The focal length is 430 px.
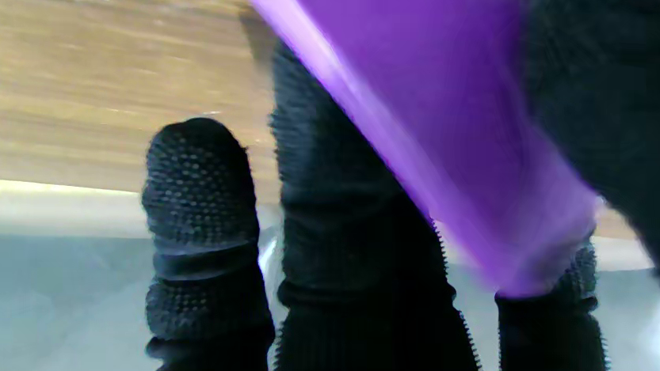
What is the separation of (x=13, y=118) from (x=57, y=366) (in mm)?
212

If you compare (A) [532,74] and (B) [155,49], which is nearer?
(A) [532,74]

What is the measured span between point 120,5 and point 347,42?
0.146 ft

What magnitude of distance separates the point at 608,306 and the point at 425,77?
0.404m

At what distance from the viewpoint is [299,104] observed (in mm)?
87

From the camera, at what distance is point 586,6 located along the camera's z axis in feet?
0.199

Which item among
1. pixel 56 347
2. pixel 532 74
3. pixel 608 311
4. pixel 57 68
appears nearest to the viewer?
pixel 532 74

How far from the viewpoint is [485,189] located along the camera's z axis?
0.084m

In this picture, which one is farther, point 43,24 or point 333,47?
point 43,24

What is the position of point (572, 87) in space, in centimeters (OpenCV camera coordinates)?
(3.8, -1.5, 6.2)

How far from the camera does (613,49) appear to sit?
0.188 ft

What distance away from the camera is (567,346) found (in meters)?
0.107

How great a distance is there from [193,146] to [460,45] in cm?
5.7

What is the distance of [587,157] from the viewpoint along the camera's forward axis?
61mm

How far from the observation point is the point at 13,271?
0.328 m

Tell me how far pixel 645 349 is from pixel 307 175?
0.429 m

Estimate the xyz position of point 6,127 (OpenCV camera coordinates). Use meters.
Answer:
(-0.119, -0.022, 0.182)

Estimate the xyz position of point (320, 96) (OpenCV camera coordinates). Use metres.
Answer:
(-0.001, -0.017, 0.085)

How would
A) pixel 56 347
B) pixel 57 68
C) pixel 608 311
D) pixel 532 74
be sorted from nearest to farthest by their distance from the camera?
pixel 532 74 < pixel 57 68 < pixel 56 347 < pixel 608 311

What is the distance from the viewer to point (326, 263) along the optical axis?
0.298 ft

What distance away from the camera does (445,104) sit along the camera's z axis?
3.12 inches

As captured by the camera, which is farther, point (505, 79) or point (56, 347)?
point (56, 347)
